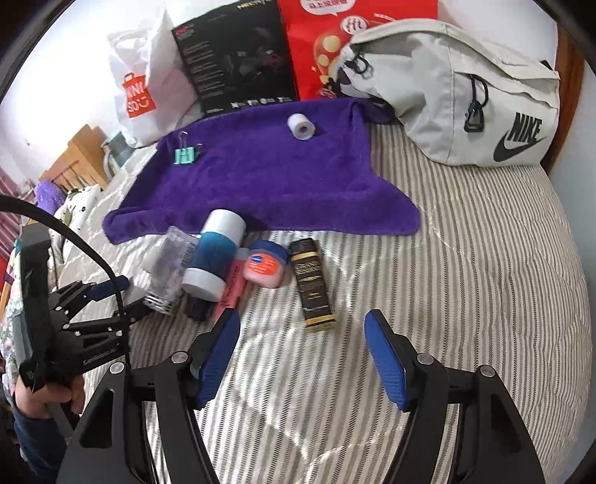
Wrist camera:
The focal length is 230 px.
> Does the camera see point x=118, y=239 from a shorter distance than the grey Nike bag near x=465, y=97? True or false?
False.
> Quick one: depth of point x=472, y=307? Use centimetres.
Around 15 centimetres.
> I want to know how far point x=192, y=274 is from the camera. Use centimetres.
Around 16 centimetres.
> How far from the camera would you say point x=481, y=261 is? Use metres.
Around 0.17 metres.
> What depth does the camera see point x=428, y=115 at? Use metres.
Around 0.19 metres.
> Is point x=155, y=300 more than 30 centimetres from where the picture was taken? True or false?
False.
